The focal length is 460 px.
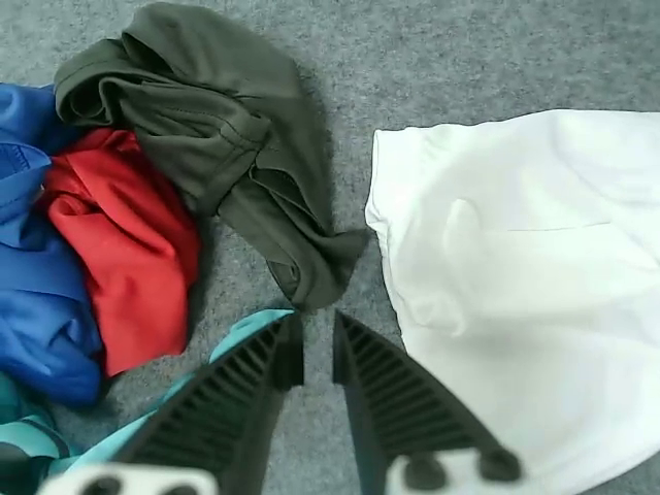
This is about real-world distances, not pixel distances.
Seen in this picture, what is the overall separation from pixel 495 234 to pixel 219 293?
17.3cm

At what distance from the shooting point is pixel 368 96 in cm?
32.2

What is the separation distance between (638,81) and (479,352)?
0.680ft

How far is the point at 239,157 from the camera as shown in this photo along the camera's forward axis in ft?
0.804

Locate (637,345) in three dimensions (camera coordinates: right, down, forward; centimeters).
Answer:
(16.9, 5.3, 25.5)

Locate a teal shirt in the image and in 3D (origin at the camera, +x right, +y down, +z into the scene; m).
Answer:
[41, 438], at (-0.143, 0.095, 0.232)

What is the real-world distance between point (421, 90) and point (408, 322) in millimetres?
159

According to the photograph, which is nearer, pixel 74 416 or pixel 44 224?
pixel 44 224

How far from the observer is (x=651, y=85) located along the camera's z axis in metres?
0.301

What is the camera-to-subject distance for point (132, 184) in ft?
0.855

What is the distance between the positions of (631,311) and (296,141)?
21.2 centimetres

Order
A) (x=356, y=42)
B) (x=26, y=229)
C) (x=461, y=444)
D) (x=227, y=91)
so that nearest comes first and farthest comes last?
(x=461, y=444), (x=26, y=229), (x=227, y=91), (x=356, y=42)

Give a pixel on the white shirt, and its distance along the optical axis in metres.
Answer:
(516, 237), 0.279 metres

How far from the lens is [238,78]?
0.268 metres

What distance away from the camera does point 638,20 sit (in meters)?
0.316

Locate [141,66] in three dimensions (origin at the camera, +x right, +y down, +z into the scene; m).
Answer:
(-0.101, -0.098, 0.253)

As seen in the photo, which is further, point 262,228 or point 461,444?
point 262,228

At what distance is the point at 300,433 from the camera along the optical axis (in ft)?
0.847

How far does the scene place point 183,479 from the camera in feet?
0.238
